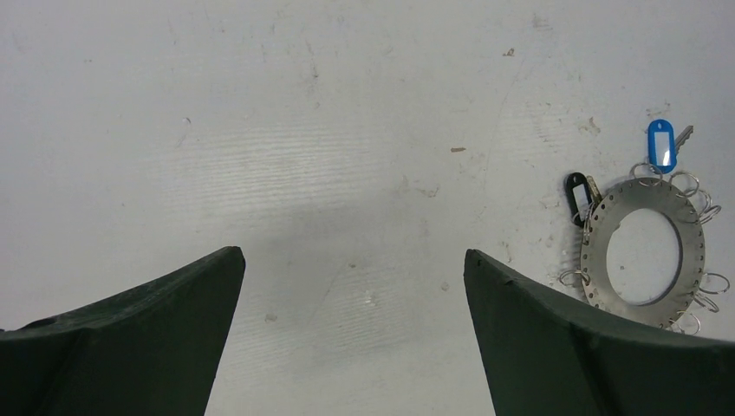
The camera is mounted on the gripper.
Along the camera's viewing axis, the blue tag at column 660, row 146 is 33.1 centimeters out.
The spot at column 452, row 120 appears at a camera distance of 29.9 centimeters.
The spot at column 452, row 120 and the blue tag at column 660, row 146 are 19.7 centimeters apart.
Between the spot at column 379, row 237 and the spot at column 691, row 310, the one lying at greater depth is the spot at column 691, row 310.
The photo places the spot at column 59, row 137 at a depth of 25.0 centimeters.
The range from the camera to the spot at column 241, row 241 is 27.3 centimeters.
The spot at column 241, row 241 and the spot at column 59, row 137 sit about 13.8 centimeters from each other.
